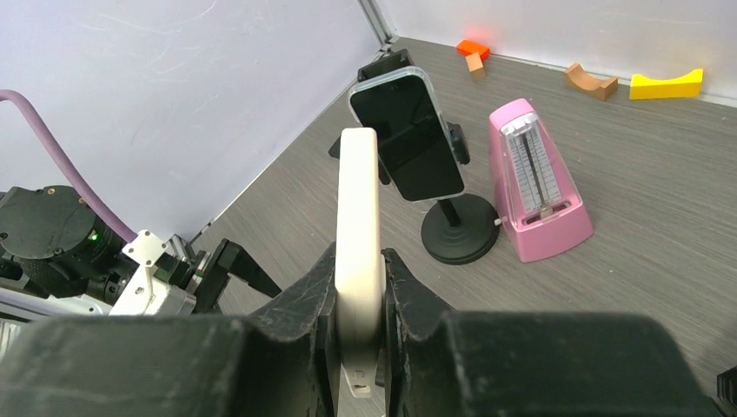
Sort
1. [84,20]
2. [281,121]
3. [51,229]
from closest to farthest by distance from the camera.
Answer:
[51,229], [84,20], [281,121]

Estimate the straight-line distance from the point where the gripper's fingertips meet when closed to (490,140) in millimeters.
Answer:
291

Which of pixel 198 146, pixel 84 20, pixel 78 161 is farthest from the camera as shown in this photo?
pixel 198 146

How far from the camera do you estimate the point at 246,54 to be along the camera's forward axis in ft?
2.65

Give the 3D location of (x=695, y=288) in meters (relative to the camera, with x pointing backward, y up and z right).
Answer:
(-0.383, -0.082, 0.335)

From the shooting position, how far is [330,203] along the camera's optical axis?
708 millimetres

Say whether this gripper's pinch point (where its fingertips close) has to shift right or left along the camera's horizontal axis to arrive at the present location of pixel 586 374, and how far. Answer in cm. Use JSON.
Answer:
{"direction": "right", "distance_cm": 2.1}

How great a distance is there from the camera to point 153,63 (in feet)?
2.34

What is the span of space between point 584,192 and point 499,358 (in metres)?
0.54

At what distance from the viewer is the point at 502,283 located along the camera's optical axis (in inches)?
18.82

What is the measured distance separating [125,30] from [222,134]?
0.851 feet

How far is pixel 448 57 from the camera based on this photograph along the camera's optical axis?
788 millimetres

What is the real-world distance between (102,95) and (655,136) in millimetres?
904

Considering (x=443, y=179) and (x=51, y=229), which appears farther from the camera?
(x=443, y=179)

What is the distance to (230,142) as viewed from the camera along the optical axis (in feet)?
2.86

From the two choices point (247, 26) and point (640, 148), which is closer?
point (640, 148)

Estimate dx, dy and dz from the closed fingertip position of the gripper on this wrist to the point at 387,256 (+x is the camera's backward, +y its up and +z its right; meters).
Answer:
(0.024, 0.001, 0.009)

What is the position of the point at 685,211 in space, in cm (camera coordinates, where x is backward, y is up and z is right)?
(-42.6, -0.2, 36.0)

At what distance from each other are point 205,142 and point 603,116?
2.519ft

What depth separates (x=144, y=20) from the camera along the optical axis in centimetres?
67.7

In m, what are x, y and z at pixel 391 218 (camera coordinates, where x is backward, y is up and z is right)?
(-0.622, -0.014, 0.035)

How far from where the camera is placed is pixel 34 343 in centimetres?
3.2

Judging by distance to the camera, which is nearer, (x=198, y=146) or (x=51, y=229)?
(x=51, y=229)

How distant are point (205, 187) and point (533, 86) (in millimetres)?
728

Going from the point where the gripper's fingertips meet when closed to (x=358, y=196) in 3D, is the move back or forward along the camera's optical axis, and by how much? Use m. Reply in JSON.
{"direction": "back", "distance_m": 0.039}

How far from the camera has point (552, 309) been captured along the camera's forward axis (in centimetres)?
43.4

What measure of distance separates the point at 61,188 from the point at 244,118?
0.63 meters
